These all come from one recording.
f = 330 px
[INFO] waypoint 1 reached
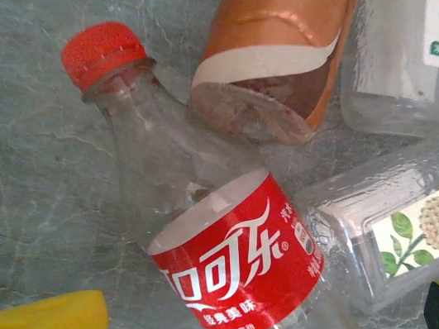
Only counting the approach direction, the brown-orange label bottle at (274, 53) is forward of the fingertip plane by 5.2 cm.
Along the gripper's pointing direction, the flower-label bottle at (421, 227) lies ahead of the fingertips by 4.7 cm.
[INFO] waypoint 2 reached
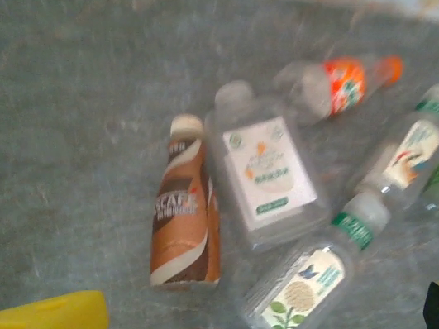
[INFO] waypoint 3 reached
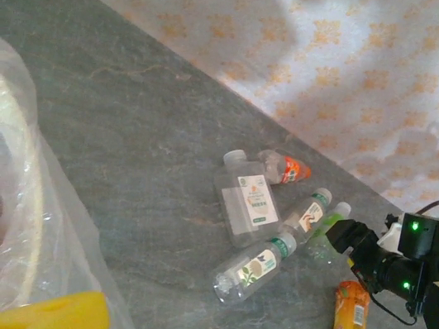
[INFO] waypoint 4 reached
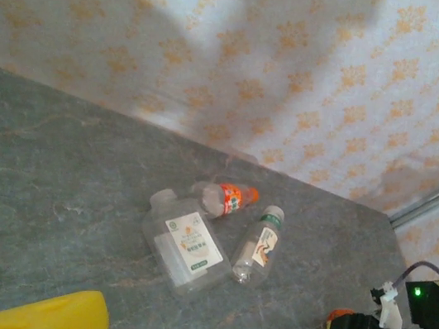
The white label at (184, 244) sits 39.6 cm from the gripper's fingertips.
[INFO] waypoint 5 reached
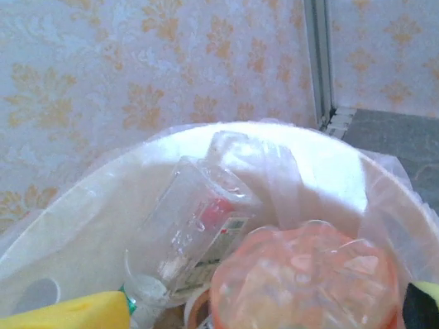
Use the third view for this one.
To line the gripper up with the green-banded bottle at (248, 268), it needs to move 2.4 cm to the left.
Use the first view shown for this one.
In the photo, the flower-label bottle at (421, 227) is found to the right of the gripper.
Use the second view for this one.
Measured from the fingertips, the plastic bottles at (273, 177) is 20.3 cm away.
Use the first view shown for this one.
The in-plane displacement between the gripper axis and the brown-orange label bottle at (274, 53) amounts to 0.3 cm to the right and 6.2 cm up.
